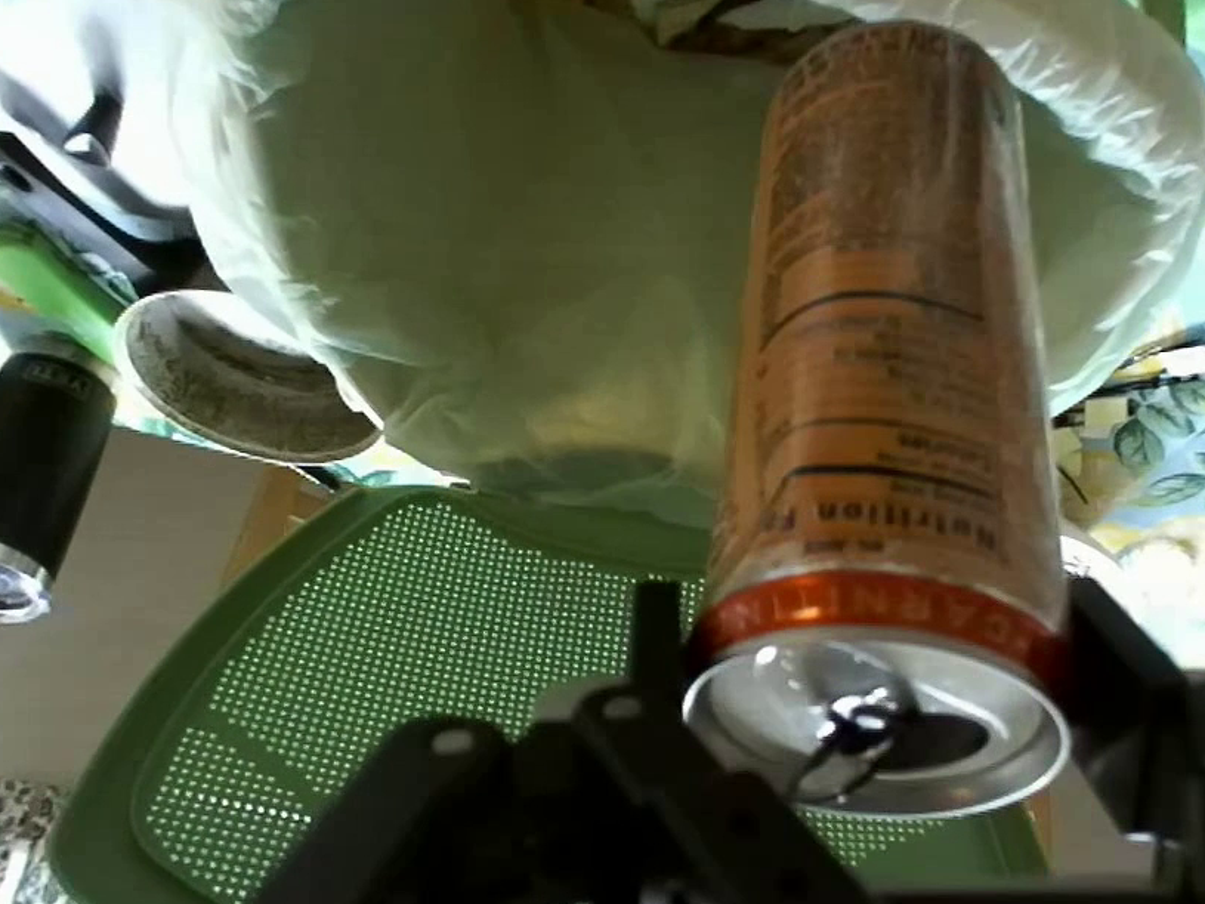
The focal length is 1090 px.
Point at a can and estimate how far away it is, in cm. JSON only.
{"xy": [878, 642], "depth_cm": 13.4}
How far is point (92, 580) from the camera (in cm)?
137.8
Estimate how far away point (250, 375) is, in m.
0.705
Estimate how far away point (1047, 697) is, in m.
0.138
